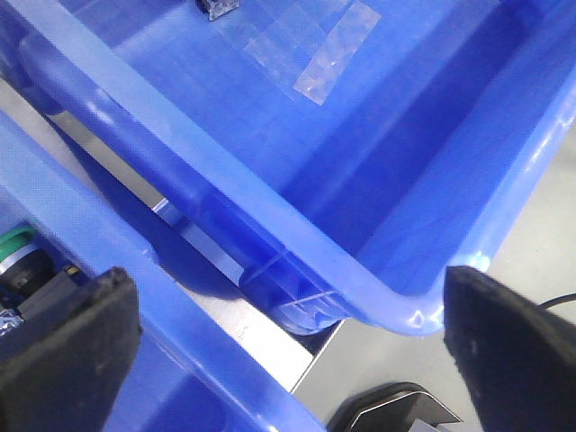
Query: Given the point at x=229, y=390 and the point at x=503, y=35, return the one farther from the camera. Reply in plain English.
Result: Of the pair the point at x=229, y=390 and the point at x=503, y=35, the one farther out is the point at x=503, y=35.
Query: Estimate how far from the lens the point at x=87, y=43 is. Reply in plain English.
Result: The point at x=87, y=43 appears at a camera distance of 17.0 centimetres.
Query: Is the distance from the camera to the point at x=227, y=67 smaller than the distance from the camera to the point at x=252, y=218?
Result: no
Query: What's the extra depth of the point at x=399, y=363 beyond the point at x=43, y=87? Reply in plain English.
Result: The camera's distance to the point at x=399, y=363 is greater than its distance to the point at x=43, y=87 by 73.8 centimetres.
